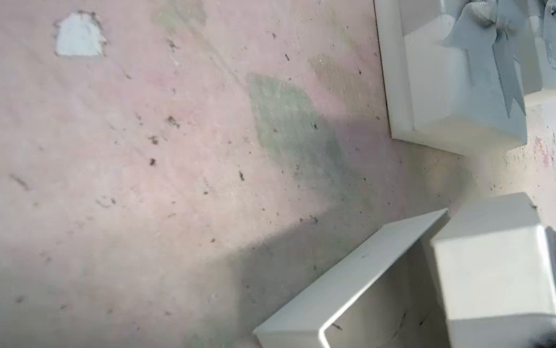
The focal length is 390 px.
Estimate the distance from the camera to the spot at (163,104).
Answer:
In camera coordinates, the spot at (163,104) has a depth of 11.3 centimetres.
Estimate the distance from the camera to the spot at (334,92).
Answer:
In camera coordinates, the spot at (334,92) has a depth of 15.1 centimetres.
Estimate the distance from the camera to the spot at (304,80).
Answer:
In camera coordinates, the spot at (304,80) has a depth of 14.4 centimetres.
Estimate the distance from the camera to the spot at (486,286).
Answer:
In camera coordinates, the spot at (486,286) has a depth of 7.4 centimetres.
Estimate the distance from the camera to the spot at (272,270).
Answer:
In camera coordinates, the spot at (272,270) has a depth of 11.7 centimetres.
